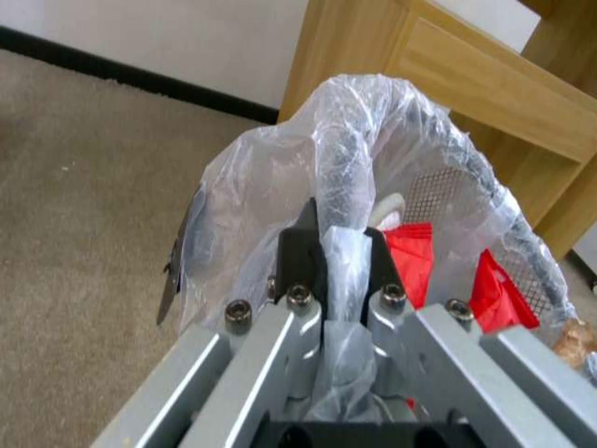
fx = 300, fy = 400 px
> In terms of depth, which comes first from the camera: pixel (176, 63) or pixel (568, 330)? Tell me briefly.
Pixel (568, 330).
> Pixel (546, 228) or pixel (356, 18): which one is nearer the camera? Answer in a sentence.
Pretty sure it's pixel (356, 18).
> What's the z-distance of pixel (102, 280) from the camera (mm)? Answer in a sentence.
It's 540 millimeters away.
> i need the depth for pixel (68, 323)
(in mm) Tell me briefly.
Approximately 479 millimeters.
